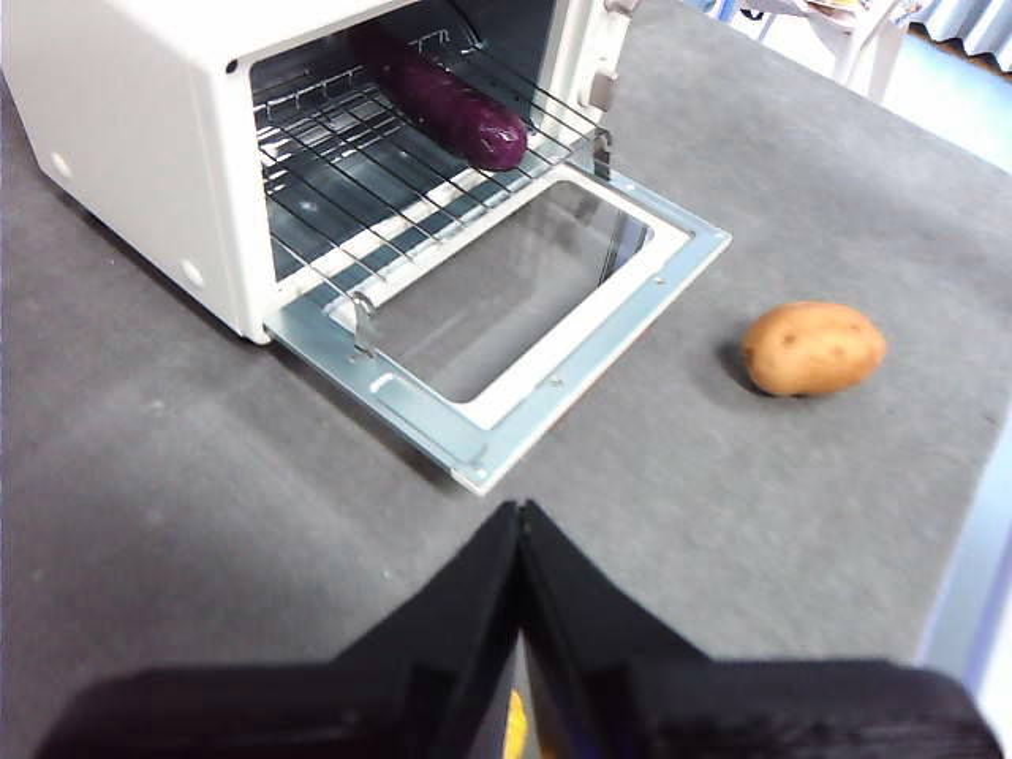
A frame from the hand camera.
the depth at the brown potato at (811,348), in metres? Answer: Roughly 0.461 m from the viewpoint.
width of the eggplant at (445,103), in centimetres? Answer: That'd be about 4.3 cm.
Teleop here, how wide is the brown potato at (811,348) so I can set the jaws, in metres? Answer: The brown potato at (811,348): about 0.063 m.
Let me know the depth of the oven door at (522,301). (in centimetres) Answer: Roughly 51.3 cm from the viewpoint.
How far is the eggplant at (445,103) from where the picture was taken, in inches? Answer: Around 19.6 in.
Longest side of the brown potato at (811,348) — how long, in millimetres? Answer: 93 mm or so.
